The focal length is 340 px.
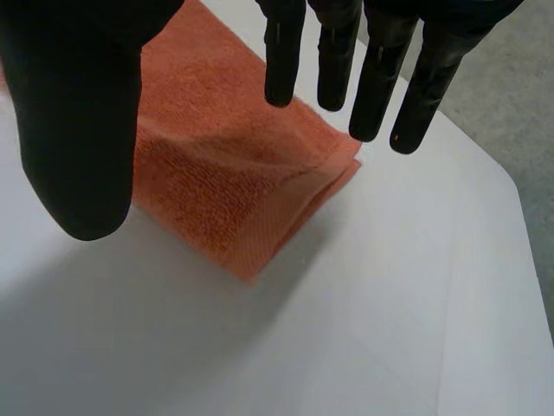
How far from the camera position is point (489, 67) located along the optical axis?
54.4 cm

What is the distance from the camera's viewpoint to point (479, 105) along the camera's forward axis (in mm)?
575

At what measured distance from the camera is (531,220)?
0.62 metres

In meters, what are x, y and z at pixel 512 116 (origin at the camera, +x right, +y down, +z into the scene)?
(0.397, -0.147, 0.561)

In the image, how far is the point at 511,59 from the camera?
52.8cm

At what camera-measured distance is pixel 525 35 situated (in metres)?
0.51

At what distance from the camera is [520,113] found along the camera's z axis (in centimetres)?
55.3

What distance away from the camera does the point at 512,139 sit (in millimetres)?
576

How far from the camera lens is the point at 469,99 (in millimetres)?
578

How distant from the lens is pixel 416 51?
1.894 feet
